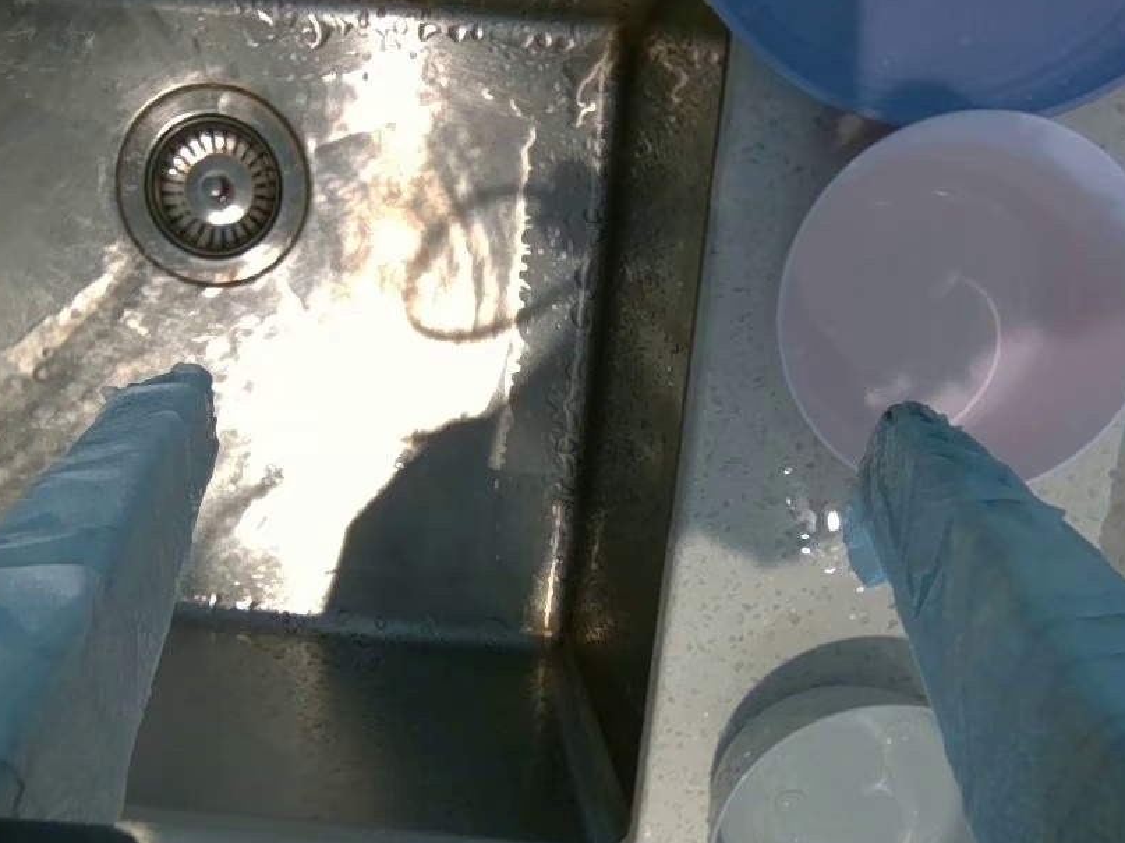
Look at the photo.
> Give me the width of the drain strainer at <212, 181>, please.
roughly 11.5 centimeters
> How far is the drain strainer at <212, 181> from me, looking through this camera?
roughly 54.6 centimeters
